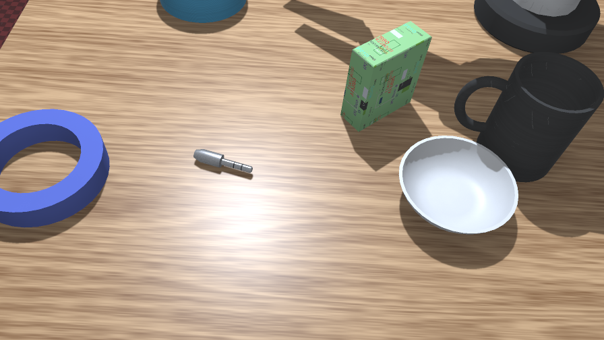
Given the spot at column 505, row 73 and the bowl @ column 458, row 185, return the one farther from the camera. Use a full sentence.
Given the spot at column 505, row 73 and the bowl @ column 458, row 185, the farther one from the lens is the spot at column 505, row 73.

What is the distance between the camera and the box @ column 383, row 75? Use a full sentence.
The scene depth at the box @ column 383, row 75 is 0.458m.

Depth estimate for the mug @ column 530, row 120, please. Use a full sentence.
From the viewpoint of this photo, the mug @ column 530, row 120 is 0.424m away.

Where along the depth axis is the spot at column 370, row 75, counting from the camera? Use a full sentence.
The camera is separated from the spot at column 370, row 75 by 0.445m.

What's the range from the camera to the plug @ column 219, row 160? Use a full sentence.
Seen from the camera, the plug @ column 219, row 160 lies at a depth of 0.459m.

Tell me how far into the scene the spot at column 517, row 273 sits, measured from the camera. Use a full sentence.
The range from the camera to the spot at column 517, row 273 is 0.422m.

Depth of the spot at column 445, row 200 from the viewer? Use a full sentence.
The estimated depth of the spot at column 445, row 200 from the camera is 0.457m.

